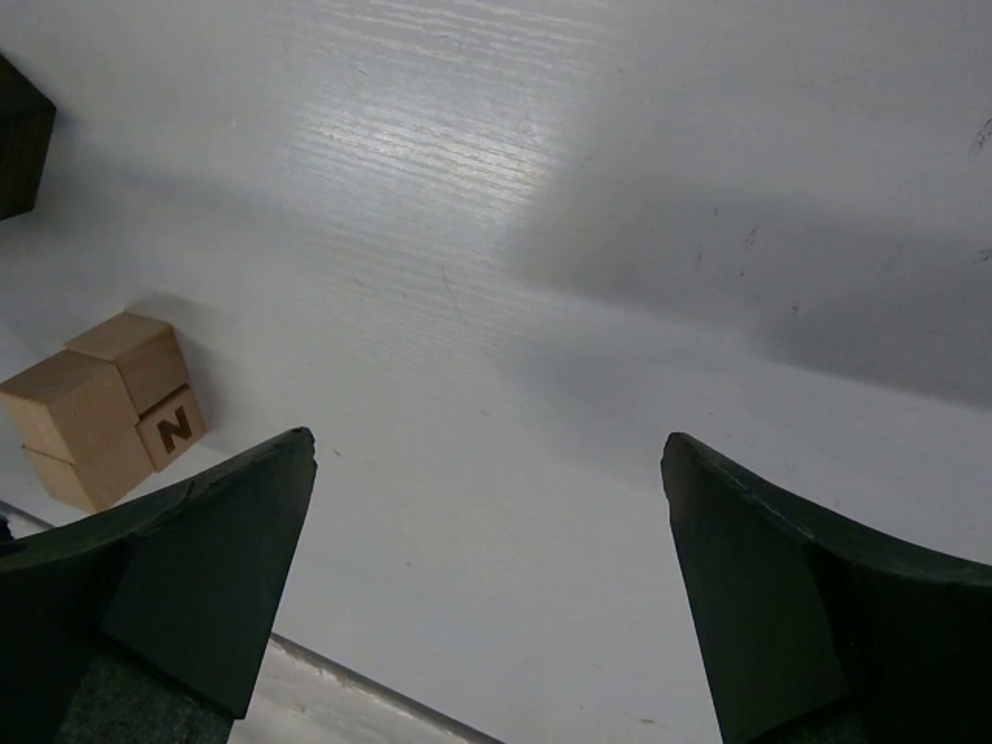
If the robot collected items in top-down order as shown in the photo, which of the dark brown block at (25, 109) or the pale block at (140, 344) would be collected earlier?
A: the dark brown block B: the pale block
A
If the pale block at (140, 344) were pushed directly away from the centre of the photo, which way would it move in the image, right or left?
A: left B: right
A
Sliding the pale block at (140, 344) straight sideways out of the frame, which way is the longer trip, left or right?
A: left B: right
B
